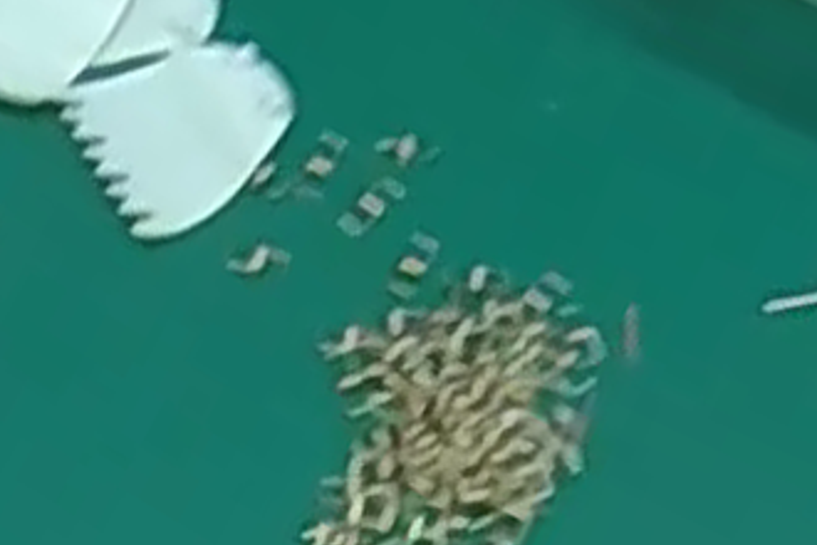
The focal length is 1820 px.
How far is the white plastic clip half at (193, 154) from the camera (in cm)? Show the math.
Edges: (98, 179), (283, 78)
Actual size ≈ 4.5 cm
Size in pixels = √((283 - 98)² + (179 - 78)²) = 211 px
Distance = focal length · actual size / size in pixels = 1820 · 4.5 / 211 = 38.8 cm
